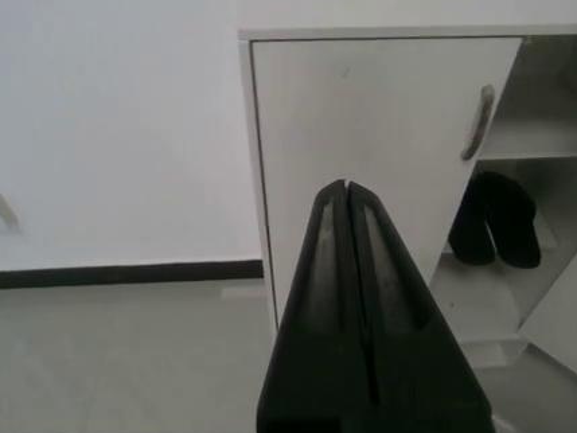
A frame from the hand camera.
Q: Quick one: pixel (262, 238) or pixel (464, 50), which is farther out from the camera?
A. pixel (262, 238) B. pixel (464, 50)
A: A. pixel (262, 238)
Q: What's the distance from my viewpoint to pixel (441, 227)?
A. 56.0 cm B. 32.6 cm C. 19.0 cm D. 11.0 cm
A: A. 56.0 cm
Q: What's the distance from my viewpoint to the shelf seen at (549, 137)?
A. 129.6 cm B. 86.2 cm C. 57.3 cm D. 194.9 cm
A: C. 57.3 cm
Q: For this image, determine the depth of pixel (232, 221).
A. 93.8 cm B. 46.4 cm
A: A. 93.8 cm
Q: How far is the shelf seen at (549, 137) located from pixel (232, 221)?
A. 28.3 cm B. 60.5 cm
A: B. 60.5 cm
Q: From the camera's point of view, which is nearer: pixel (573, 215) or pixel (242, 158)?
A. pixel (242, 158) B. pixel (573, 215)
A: B. pixel (573, 215)
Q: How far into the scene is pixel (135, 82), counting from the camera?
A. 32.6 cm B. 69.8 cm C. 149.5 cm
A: B. 69.8 cm
